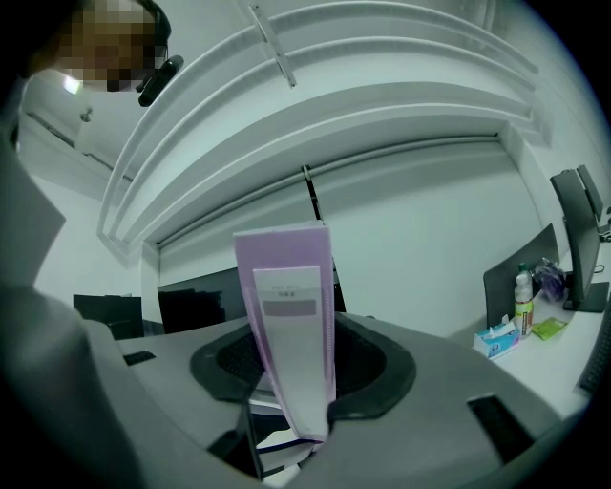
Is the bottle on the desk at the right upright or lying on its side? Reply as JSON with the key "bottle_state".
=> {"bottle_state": "upright"}
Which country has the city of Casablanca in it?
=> Morocco
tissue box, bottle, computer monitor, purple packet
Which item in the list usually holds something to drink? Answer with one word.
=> Bottle
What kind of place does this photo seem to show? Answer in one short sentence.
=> It seems to be an office or lab with white walls and desks with monitors.
I'd like to know which is nearer the camera: the point at (286, 130) or the point seen at (284, 253).
=> the point seen at (284, 253)
